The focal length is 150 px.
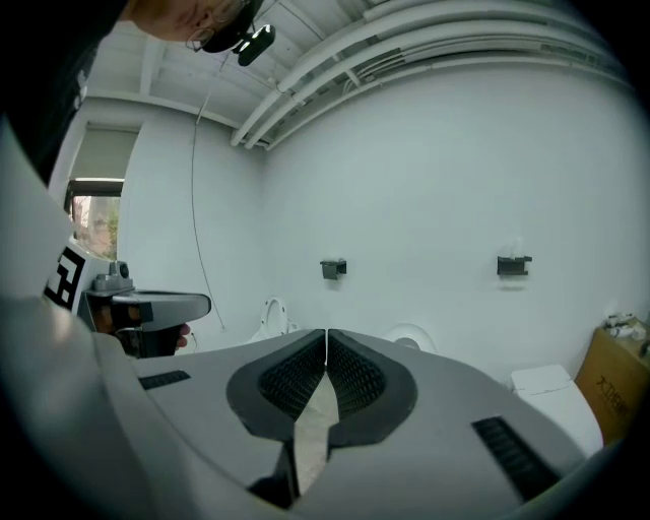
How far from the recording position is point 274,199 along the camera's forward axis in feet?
5.379

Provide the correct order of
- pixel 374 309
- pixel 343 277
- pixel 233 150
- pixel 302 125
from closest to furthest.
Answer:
pixel 374 309 → pixel 343 277 → pixel 302 125 → pixel 233 150

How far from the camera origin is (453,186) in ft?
2.227

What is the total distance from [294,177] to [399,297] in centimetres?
142.1

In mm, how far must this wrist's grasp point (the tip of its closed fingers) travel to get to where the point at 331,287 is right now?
1138

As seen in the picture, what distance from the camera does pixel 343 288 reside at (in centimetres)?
115.7

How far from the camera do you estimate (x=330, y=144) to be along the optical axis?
1.153 metres

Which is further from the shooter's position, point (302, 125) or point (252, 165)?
point (252, 165)

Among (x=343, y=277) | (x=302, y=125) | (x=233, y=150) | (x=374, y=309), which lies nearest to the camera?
(x=374, y=309)

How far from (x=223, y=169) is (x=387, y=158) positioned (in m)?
1.665

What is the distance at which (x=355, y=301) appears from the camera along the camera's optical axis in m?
1.100

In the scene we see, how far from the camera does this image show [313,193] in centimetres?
129.2

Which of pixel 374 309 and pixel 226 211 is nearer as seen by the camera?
pixel 374 309

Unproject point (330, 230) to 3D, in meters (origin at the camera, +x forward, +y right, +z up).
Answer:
(1.203, 0.029, 0.208)

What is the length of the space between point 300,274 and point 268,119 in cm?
156.8

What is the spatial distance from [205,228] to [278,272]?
0.900 meters

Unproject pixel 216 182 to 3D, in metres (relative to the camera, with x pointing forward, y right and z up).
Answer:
(1.359, -1.181, 0.796)

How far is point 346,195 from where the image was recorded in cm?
109.8

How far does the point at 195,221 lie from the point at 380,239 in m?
1.675

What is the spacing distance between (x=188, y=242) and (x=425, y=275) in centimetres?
195.9

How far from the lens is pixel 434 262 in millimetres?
780

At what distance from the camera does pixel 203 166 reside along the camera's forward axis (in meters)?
1.233

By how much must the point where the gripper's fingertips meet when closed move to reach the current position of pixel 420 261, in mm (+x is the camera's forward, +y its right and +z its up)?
(718, 558, 23)

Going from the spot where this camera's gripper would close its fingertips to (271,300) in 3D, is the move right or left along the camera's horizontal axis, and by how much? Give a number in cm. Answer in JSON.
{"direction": "left", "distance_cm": 47.0}

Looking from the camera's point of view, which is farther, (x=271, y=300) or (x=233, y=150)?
(x=233, y=150)

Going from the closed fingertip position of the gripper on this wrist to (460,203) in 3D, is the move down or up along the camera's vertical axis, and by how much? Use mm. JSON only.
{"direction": "up", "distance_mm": 343}

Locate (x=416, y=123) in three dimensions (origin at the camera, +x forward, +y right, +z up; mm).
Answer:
(739, 590, 874)
